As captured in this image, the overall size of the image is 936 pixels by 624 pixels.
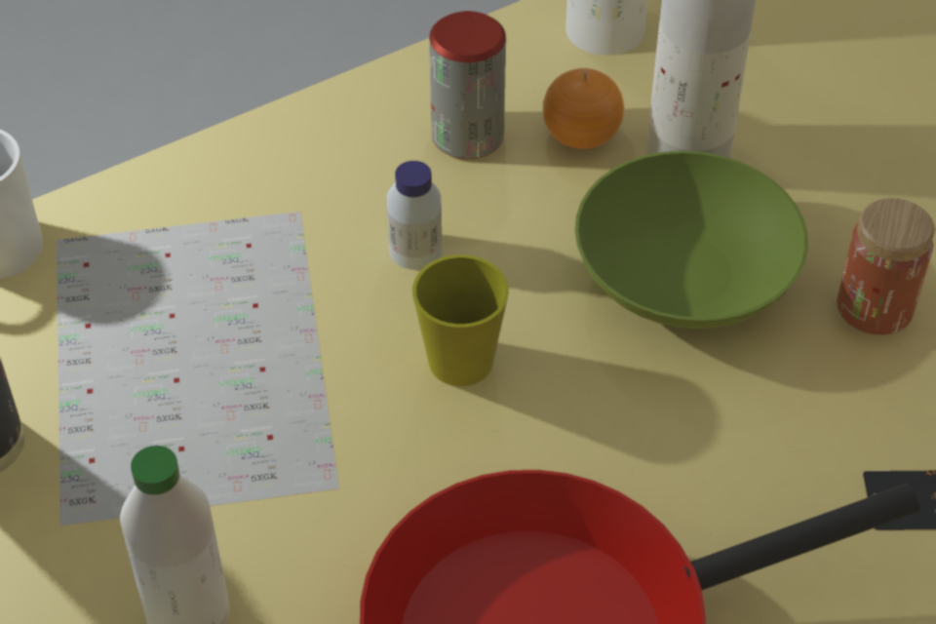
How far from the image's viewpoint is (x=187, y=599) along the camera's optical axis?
1194mm

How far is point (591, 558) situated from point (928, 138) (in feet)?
1.822

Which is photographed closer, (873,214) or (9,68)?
(873,214)

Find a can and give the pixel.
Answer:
[467, 84]

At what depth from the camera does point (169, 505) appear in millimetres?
1134

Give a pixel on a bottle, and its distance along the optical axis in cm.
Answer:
(173, 543), 114.5 cm

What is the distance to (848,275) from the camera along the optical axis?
1409 mm

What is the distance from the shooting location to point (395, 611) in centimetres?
125.1

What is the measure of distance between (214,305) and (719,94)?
457mm

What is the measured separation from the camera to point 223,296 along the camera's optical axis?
1463 mm

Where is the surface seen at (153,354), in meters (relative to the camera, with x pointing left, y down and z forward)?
(0.255, 0.034, 1.422)

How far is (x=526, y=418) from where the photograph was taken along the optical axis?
138.0cm

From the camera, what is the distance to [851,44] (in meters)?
1.672

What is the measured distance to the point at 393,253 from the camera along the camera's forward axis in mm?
1481

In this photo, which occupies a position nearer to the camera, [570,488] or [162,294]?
[570,488]

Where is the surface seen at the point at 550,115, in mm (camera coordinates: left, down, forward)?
(-73, -173, 1547)

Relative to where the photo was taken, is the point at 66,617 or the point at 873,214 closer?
the point at 66,617

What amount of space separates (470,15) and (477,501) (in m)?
0.453

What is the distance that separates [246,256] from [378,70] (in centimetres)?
26.0
